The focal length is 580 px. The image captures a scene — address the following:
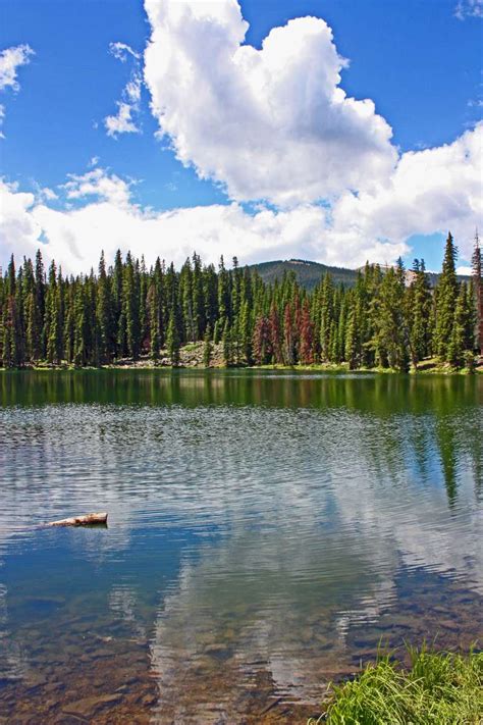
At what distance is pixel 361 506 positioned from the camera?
18594mm

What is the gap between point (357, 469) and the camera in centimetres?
2441

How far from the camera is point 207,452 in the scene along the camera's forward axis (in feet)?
94.3

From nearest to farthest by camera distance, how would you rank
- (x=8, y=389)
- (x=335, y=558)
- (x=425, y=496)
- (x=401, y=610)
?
1. (x=401, y=610)
2. (x=335, y=558)
3. (x=425, y=496)
4. (x=8, y=389)

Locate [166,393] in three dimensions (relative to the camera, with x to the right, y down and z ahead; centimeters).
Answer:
(-898, 367, 6975)

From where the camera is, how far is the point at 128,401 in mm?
58281

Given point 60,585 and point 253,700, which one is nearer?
point 253,700

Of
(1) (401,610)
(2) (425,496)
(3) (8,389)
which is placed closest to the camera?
(1) (401,610)

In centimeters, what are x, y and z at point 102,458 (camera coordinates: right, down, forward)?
(-653, 450, 2733)

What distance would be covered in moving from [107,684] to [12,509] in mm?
11107

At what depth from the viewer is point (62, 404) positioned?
54250 millimetres

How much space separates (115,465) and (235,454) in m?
5.84

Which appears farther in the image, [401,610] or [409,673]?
[401,610]

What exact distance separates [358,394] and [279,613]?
5302cm

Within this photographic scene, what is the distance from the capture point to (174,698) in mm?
8164

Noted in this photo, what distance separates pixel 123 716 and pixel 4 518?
11078 mm

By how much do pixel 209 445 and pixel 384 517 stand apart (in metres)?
14.8

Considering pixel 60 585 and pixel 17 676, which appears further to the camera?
pixel 60 585

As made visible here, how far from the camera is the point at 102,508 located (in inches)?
734

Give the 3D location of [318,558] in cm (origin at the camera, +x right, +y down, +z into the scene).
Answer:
(183, 466, 1386)

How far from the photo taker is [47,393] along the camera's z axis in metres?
69.4

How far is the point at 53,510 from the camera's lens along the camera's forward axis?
18.4 metres

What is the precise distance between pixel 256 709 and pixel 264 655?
56.5 inches
